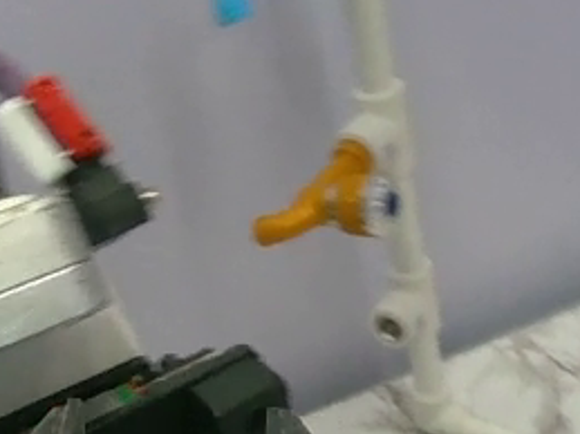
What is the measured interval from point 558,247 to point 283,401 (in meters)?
0.736

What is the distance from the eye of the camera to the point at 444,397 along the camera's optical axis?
2.446ft

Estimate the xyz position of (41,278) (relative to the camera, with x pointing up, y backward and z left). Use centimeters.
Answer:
(-1.1, -15.6, 4.5)

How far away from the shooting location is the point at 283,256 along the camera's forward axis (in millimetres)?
779

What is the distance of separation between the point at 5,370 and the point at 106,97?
19.49 inches

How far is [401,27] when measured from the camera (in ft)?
2.399

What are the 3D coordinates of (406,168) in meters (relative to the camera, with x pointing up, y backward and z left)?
(0.032, -0.628, -0.080)

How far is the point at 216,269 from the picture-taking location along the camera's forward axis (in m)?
0.758

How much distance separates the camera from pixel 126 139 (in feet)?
2.237

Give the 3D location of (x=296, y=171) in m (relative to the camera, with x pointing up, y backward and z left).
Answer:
(0.037, -0.749, -0.004)

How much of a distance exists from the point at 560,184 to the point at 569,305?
0.480 ft

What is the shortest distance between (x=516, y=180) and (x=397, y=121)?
0.880 ft

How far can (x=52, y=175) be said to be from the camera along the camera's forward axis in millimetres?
170

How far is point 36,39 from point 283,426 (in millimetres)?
552

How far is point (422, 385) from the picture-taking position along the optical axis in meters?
0.739

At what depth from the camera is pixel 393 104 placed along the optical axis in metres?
0.610

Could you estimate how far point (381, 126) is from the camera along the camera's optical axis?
0.607m
